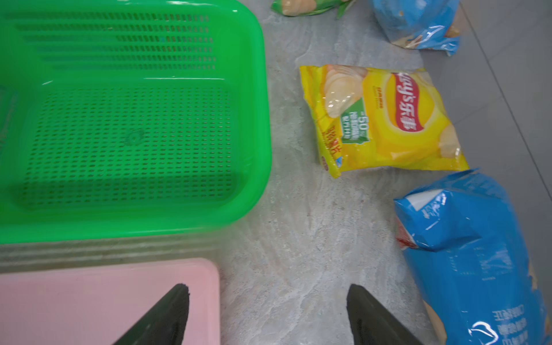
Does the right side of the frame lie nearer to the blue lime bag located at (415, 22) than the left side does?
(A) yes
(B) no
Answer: A
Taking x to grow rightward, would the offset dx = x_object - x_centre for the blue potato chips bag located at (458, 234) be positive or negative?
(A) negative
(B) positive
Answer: B
